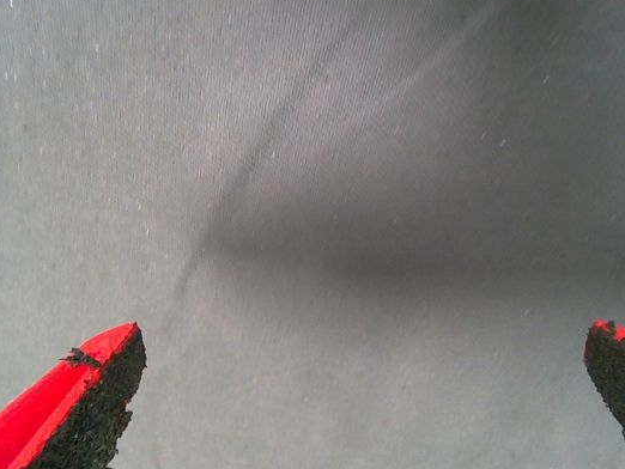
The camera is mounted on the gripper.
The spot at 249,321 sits 15.4 centimetres from the camera.
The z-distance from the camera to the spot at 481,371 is 16.5 centimetres.
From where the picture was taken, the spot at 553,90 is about 10.4 centimetres away.
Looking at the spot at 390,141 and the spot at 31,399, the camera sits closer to the spot at 31,399.
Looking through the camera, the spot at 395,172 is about 11.9 centimetres away.
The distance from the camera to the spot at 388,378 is 16.9 centimetres.
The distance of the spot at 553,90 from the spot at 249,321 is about 11.1 centimetres.
